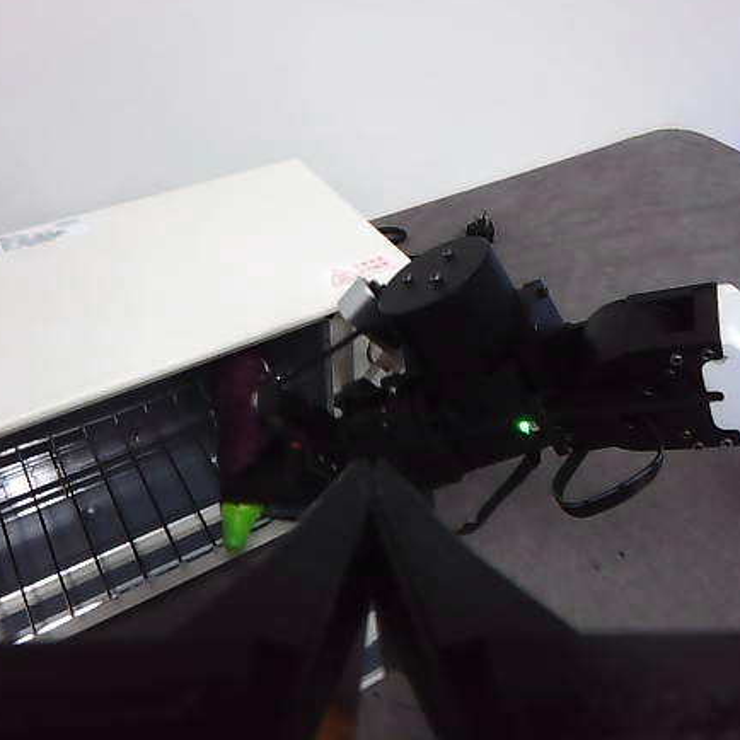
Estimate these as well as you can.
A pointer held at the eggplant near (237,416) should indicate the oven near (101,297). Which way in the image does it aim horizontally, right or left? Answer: Left.
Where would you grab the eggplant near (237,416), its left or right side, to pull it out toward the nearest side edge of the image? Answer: Left.
